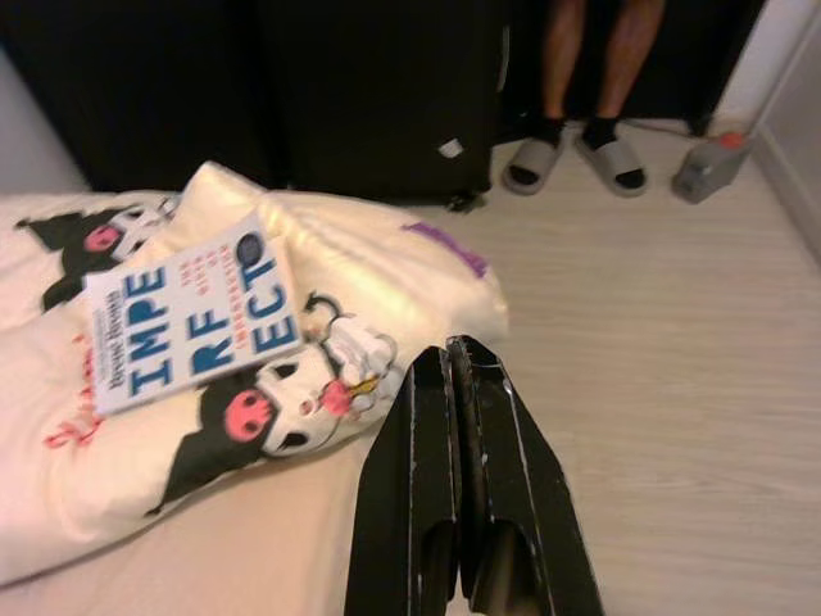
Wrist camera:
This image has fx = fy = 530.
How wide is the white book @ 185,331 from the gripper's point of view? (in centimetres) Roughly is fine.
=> around 19 cm
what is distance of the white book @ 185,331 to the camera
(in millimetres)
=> around 462 mm
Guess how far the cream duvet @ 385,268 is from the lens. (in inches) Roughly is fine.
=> around 20 in
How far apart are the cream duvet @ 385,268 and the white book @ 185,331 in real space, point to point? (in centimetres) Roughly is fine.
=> around 19 cm
